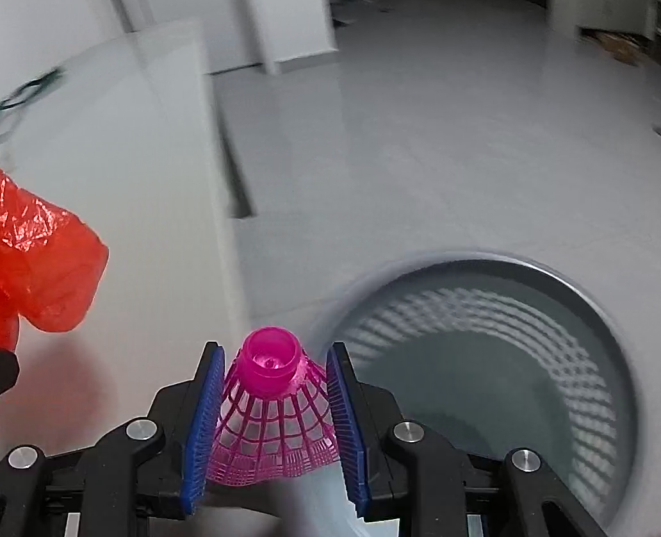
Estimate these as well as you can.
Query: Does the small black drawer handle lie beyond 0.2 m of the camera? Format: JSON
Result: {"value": null}
